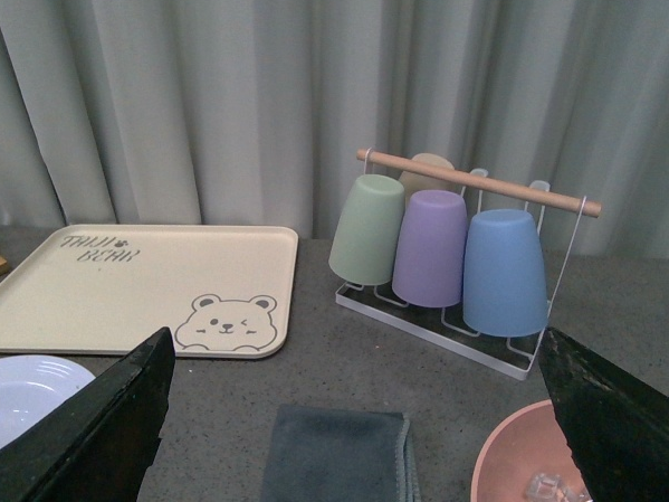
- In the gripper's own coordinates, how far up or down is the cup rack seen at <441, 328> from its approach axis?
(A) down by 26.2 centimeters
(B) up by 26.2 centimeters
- A
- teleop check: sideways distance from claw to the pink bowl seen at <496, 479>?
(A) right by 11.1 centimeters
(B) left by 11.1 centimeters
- A
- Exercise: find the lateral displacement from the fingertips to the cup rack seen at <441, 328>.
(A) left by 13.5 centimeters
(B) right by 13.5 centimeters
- B
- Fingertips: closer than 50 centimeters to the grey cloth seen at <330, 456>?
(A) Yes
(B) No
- A
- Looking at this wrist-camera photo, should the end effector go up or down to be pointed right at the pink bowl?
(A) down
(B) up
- A
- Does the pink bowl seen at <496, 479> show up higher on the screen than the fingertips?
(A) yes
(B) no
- B
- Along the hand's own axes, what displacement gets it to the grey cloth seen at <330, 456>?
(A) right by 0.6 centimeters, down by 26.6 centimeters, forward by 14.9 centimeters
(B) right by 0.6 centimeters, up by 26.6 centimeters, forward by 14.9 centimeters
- A
